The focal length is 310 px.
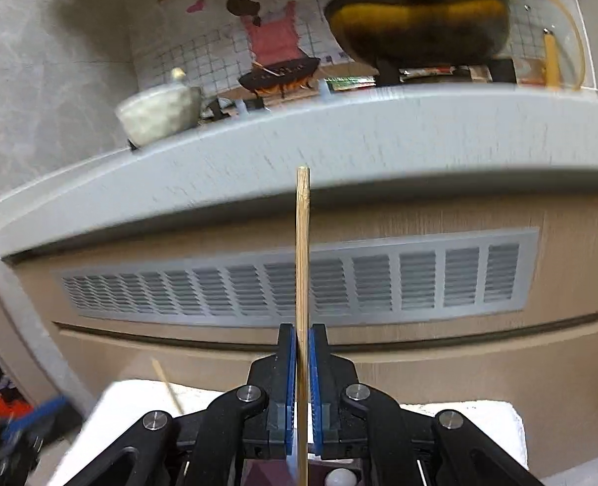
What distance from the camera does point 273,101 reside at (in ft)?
2.403

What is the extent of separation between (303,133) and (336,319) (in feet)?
0.549

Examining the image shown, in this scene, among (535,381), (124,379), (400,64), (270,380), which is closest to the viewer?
(270,380)

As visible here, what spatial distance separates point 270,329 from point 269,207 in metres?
0.126

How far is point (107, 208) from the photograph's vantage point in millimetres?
247

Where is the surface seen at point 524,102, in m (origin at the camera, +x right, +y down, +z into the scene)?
(0.141, -0.090, 0.138)

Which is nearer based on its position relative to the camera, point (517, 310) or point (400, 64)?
point (517, 310)

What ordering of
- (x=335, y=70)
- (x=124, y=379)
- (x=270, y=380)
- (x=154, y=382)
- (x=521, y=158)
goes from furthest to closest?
(x=335, y=70)
(x=124, y=379)
(x=154, y=382)
(x=521, y=158)
(x=270, y=380)

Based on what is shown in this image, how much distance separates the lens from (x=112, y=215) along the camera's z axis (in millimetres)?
249

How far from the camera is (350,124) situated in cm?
17.5

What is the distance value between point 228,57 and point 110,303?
689 millimetres

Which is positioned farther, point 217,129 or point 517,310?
point 517,310

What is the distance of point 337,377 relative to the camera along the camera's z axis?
0.097 meters

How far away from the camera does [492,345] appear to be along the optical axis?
25.3cm

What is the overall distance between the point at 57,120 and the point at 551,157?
33.91 inches

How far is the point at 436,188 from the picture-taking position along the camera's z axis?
20.3cm

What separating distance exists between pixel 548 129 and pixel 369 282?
18.5 cm

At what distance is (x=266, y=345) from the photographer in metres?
0.321

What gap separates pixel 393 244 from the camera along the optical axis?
0.749ft

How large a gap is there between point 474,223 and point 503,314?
100 mm

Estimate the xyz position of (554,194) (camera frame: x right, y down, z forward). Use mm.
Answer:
(202, -41, 177)

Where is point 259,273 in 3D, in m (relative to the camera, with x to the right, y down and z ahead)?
(-0.035, 0.027, 0.268)

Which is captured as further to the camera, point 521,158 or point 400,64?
point 400,64
